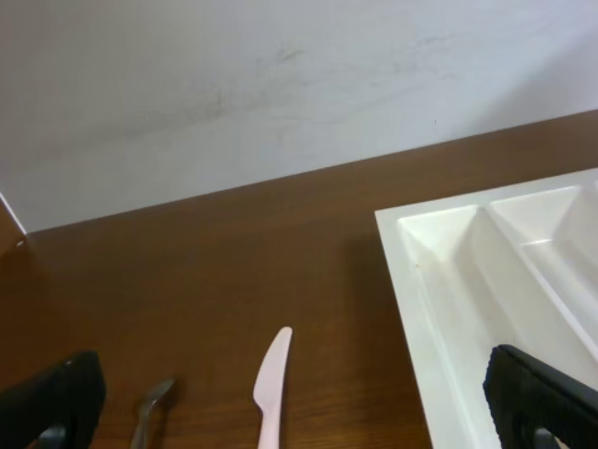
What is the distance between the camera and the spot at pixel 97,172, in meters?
~0.618 meters.
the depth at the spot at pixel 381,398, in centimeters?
~26.8 centimeters.
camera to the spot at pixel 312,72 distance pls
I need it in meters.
~0.540 meters.
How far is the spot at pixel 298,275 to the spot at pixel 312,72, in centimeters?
~28.7 centimeters.
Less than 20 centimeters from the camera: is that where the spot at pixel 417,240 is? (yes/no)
No.
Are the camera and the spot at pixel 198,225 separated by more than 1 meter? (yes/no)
No.
